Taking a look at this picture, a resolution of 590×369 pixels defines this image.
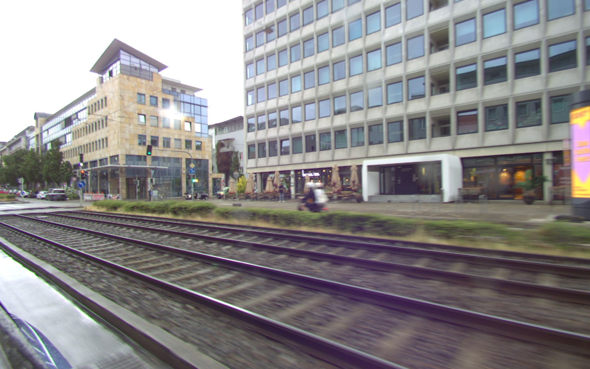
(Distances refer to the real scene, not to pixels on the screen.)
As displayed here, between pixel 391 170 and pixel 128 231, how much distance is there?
22703mm

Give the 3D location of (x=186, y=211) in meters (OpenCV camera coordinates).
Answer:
(-5.08, 1.24, 14.96)

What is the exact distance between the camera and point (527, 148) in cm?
2162

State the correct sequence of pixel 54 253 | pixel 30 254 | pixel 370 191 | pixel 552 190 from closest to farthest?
pixel 30 254, pixel 54 253, pixel 552 190, pixel 370 191

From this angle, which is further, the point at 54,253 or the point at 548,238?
the point at 54,253

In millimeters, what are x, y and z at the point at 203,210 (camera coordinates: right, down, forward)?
(-4153, 1169, 14461)

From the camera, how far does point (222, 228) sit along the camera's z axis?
1235cm

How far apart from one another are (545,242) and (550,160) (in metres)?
18.4

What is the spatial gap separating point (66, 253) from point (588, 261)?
11065 mm

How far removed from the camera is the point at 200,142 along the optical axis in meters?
60.5

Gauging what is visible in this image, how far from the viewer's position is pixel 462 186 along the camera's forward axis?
79.1 ft

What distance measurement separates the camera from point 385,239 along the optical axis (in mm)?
8414

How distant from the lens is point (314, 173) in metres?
39.8

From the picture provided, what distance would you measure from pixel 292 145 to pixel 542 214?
24.8m

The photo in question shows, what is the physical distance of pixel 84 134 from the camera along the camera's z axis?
201ft

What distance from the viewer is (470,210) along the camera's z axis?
17078mm

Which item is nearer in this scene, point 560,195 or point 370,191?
point 560,195

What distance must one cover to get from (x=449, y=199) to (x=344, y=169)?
11.4 meters

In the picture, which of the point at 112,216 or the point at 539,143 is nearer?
the point at 112,216

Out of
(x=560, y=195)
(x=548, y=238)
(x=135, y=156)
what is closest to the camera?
(x=548, y=238)

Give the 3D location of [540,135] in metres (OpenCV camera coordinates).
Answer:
(16.24, -3.13, 21.16)

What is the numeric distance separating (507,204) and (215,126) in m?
66.6

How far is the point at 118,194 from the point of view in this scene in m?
53.6
